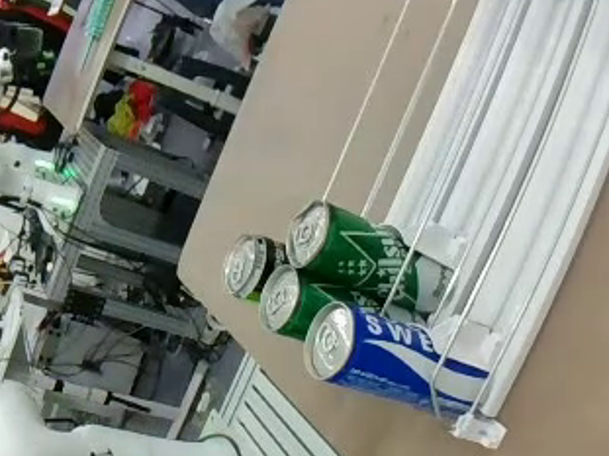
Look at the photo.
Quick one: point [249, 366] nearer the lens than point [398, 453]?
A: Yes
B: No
B: No

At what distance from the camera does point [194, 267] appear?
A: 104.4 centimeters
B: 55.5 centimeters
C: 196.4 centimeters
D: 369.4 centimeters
A: 104.4 centimeters

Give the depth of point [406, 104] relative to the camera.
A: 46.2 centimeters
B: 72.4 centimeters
B: 72.4 centimeters

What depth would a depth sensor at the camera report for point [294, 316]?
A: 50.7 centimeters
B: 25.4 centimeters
A: 50.7 centimeters

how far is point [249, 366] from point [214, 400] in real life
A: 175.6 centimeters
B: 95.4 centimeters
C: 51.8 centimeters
A: 175.6 centimeters

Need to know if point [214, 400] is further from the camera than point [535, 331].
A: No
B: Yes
B: Yes

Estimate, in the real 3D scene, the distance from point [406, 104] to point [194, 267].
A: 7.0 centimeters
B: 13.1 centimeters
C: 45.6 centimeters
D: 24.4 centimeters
C: 45.6 centimeters

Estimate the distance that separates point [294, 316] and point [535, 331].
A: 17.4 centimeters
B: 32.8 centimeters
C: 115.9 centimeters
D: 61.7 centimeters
A: 17.4 centimeters

